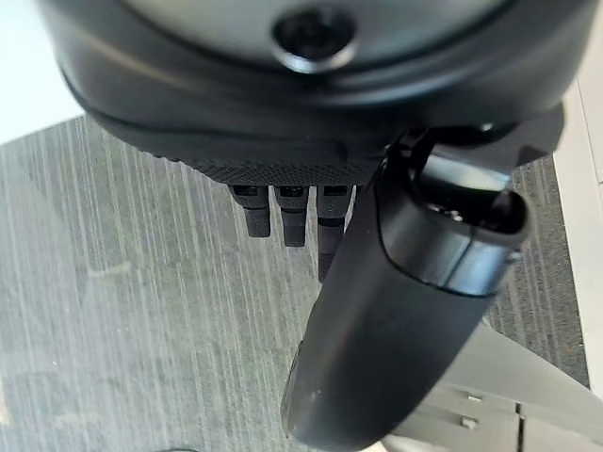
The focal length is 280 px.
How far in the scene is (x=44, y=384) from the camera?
0.742 metres

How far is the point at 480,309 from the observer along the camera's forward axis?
0.198ft

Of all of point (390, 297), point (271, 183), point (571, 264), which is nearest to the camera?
point (390, 297)

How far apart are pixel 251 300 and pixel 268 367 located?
15.0 cm

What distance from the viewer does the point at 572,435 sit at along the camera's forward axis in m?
0.091

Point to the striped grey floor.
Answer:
(141,310)

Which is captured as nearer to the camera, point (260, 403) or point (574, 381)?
point (574, 381)

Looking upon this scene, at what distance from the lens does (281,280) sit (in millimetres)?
619

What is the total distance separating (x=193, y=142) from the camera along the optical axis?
61 millimetres

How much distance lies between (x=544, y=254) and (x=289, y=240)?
1.839ft

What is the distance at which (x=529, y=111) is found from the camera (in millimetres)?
53

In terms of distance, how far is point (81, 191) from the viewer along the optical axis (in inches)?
27.91

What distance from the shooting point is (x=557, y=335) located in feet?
1.706

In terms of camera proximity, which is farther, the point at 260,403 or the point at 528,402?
the point at 260,403

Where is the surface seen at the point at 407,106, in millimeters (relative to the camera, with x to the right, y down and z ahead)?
(16, -23, 50)

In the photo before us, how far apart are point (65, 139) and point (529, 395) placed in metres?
0.989

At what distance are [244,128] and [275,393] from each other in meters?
0.674

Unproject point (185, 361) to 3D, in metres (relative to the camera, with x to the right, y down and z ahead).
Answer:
(-0.300, 0.283, 0.657)
